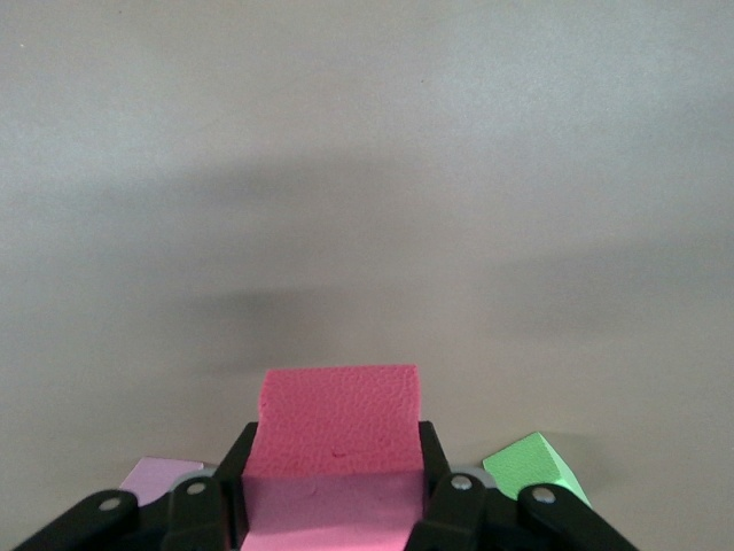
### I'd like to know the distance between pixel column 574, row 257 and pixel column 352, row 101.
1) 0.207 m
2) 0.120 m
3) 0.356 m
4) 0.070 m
1

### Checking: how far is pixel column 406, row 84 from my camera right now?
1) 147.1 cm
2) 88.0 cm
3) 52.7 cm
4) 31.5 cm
4

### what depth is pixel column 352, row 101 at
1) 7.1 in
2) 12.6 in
2

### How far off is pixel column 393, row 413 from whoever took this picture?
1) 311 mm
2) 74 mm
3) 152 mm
3

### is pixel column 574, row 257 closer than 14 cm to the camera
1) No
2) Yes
1

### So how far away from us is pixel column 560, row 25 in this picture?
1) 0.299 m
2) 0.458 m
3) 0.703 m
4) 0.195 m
1

